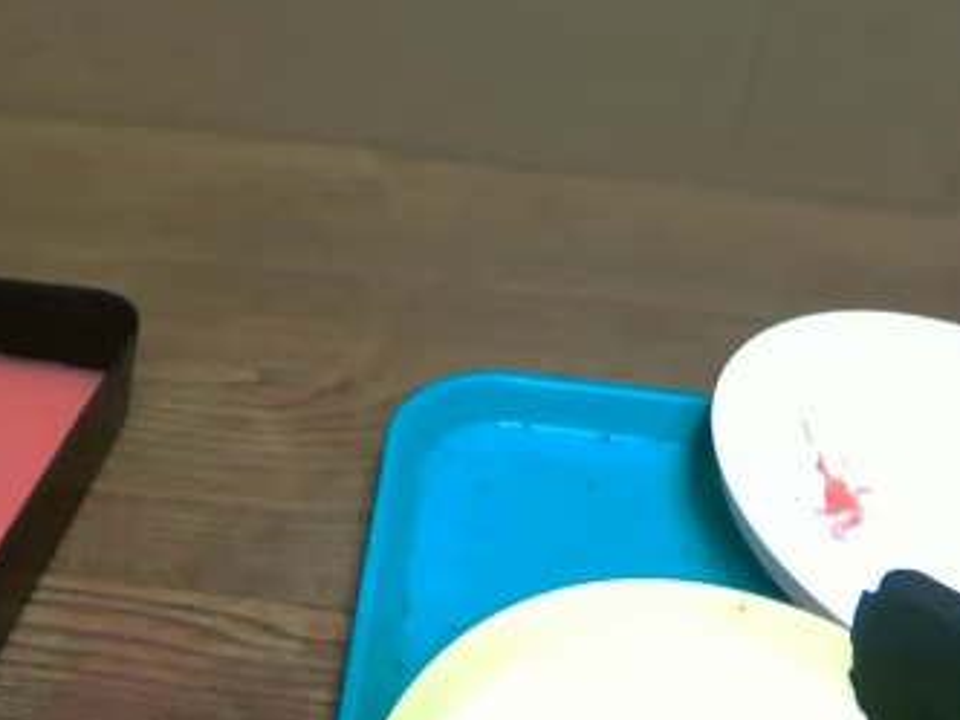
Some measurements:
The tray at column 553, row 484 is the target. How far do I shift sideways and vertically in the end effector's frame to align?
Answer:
right 2.2 in, then down 5.9 in
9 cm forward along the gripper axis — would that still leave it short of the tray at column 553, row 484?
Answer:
yes
